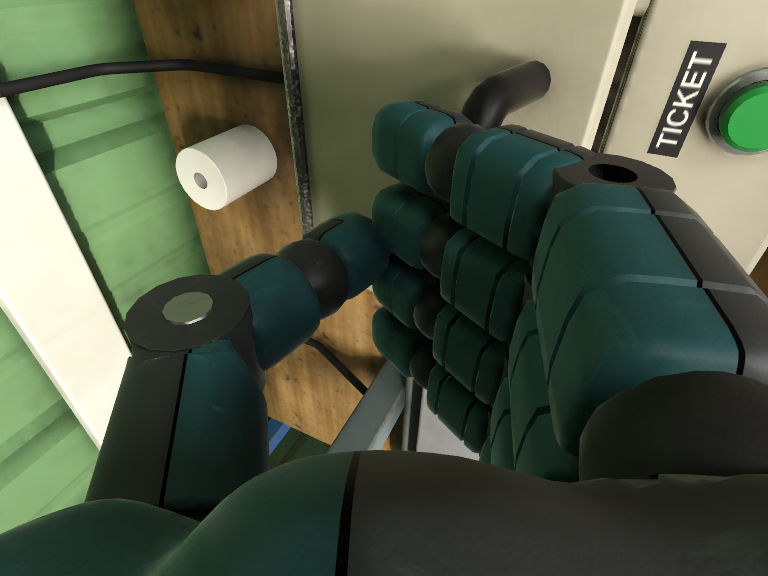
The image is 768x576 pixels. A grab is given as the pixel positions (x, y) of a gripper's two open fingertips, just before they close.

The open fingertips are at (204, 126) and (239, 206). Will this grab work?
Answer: Yes

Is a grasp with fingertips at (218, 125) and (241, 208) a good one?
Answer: Yes

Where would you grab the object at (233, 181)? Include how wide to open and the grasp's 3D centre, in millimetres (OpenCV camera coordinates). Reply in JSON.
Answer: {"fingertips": [[199, 128], [246, 206]], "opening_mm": 82, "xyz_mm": [-155, -116, 425]}

